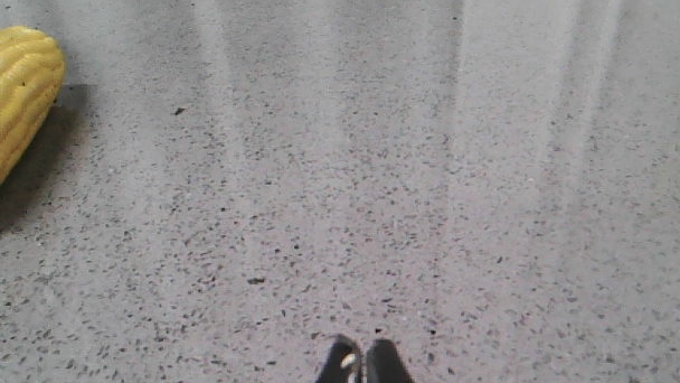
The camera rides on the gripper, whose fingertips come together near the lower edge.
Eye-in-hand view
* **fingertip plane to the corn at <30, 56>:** 199 millimetres
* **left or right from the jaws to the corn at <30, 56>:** left
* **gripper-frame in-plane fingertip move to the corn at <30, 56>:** left: 167 millimetres and up: 54 millimetres
